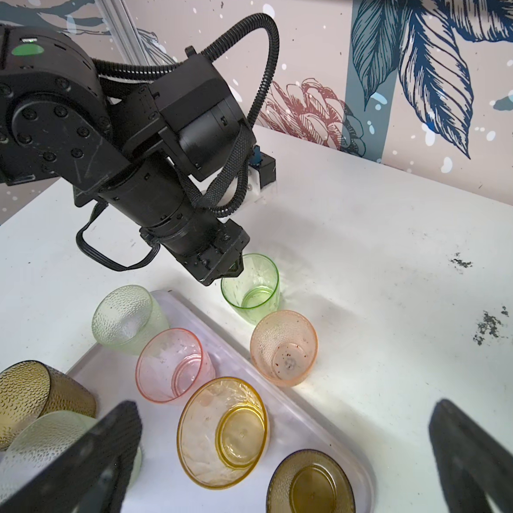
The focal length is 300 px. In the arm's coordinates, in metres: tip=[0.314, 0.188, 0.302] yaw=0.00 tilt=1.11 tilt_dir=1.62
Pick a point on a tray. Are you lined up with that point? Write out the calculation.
Tray: pixel (162, 489)
Going straight down, the gripper lands at: (308, 457)
Gap right in the image ≈ -0.163 m
Gap up in the image ≈ -0.022 m
Image right, in the arm's axes = (cos(yaw), sin(yaw)) = (cos(0.00), sin(0.00)) = (1.000, 0.000)
Image up, in the arm's axes = (-sin(yaw), cos(yaw)) = (0.000, 1.000)
Move = gap right × image right + gap up × image up = -0.163 × (1.000, 0.000) + (-0.022) × (0.000, 1.000) = (-0.163, -0.022) m
Target = tip + move = (0.314, 0.188) + (-0.163, -0.022) = (0.151, 0.166) m
Distance to move = √((-0.163)² + (-0.022)²) = 0.164 m
Lined up (within 0.02 m)? 0.164 ≥ 0.02, so no
